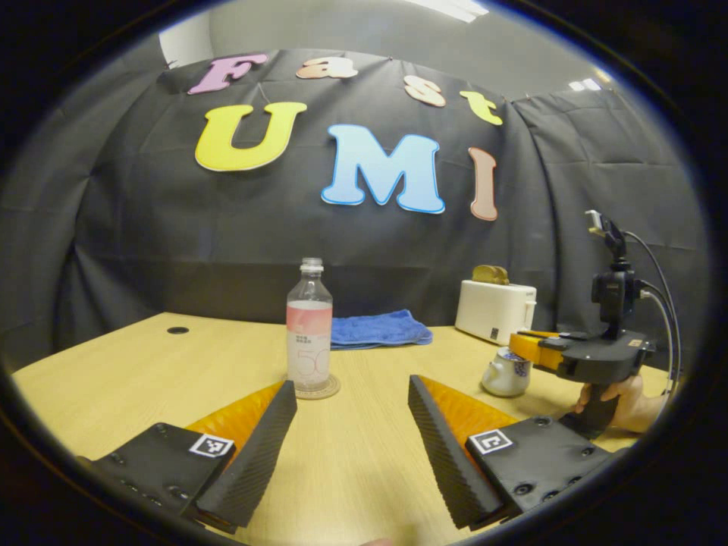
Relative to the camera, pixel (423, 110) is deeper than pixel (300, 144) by 0.105 metres.
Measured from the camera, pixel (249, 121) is 0.583 metres away.
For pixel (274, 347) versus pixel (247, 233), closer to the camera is pixel (274, 347).
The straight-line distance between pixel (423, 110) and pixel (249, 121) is 0.638 metres.
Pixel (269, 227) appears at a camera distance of 0.601 metres.
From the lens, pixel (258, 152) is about 0.591 metres away.
